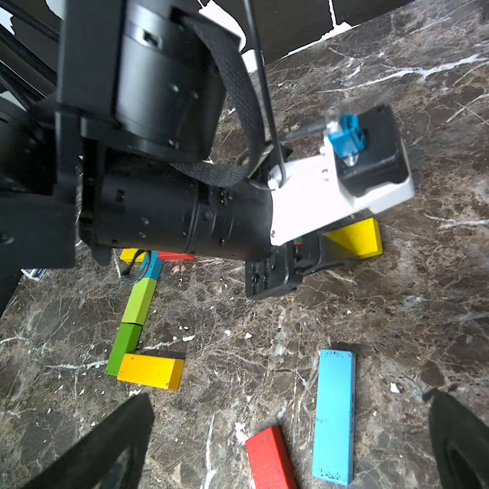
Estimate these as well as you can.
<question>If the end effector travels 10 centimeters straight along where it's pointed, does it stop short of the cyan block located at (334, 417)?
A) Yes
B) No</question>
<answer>B</answer>
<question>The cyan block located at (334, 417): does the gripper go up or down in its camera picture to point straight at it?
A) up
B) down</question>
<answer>B</answer>
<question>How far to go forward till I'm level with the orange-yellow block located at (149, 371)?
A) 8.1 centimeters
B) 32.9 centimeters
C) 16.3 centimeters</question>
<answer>C</answer>
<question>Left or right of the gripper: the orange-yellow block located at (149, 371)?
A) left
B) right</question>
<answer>A</answer>
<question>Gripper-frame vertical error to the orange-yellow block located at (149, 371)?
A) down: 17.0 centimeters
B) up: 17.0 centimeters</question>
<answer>A</answer>
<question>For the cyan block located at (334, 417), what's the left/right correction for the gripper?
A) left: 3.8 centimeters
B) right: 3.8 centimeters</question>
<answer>B</answer>
